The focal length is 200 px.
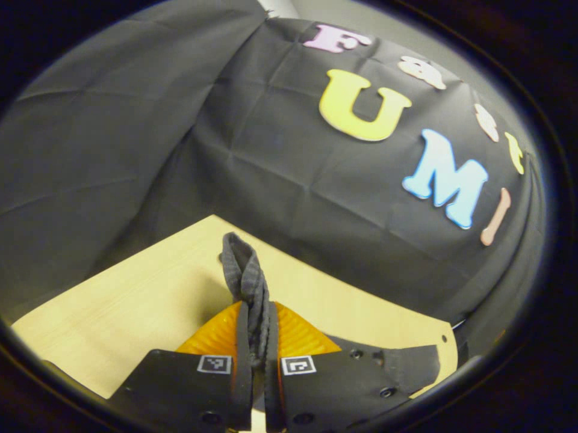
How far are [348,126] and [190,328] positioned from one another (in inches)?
31.66

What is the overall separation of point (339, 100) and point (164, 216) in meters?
1.083

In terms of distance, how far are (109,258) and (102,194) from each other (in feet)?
1.325

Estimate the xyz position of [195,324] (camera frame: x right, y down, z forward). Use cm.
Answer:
(-13.9, 19.8, 23.2)

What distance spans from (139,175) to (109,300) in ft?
2.249

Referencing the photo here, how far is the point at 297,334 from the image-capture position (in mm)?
100

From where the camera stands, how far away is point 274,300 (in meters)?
0.363

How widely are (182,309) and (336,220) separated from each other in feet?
1.890

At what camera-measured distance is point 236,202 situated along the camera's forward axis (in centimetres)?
77.1

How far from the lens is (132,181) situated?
23.72 inches

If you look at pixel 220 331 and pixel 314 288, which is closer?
pixel 220 331

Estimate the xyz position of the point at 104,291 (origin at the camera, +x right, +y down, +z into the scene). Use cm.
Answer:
(-29.3, 14.5, 17.7)

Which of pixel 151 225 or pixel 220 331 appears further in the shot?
pixel 151 225

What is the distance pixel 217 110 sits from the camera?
2.338 ft

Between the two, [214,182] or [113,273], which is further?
[214,182]

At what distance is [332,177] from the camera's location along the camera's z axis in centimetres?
66.1

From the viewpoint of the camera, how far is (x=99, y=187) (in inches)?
17.28

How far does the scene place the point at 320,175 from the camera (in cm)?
66.9

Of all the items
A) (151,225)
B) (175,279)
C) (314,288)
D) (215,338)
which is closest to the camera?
(215,338)

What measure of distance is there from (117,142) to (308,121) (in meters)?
0.723

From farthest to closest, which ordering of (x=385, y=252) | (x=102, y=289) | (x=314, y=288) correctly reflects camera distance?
(x=385, y=252) → (x=314, y=288) → (x=102, y=289)

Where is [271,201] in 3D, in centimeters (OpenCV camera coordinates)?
(-6.5, -6.7, 72.9)

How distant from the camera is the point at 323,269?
72.7 cm
